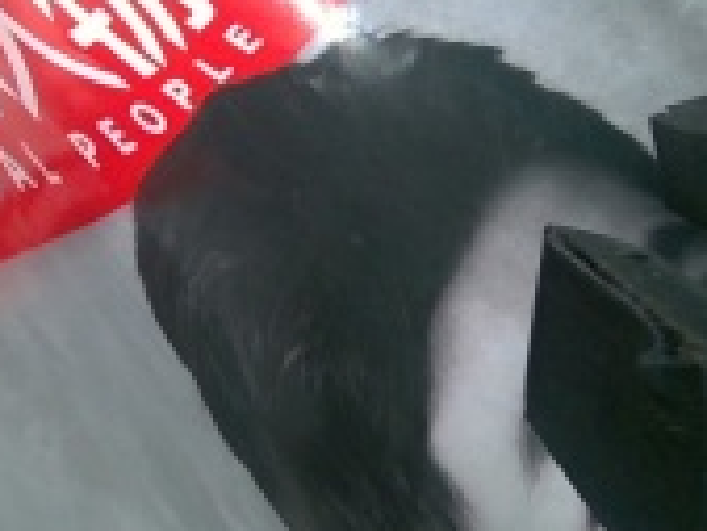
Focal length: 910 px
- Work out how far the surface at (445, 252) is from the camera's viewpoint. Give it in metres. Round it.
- Close to 0.13 m.
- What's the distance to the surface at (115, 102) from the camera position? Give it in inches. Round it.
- It's roughly 5 in from the lens.
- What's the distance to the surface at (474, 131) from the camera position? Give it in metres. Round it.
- The camera is 0.15 m from the surface at (474, 131).
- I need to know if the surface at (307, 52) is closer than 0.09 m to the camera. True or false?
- false
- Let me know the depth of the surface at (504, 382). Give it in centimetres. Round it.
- The surface at (504, 382) sits about 12 cm away.
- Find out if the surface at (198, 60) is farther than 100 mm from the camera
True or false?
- true
